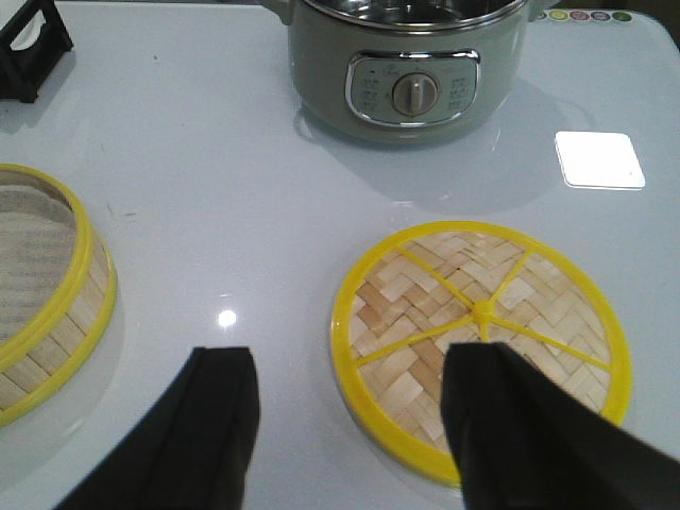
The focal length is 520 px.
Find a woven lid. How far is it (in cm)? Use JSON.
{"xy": [442, 284], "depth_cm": 40.8}
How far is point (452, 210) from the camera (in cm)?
50.3
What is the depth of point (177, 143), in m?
0.565
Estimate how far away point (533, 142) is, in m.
0.560
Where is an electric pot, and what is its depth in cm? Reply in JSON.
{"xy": [405, 71], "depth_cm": 45.8}
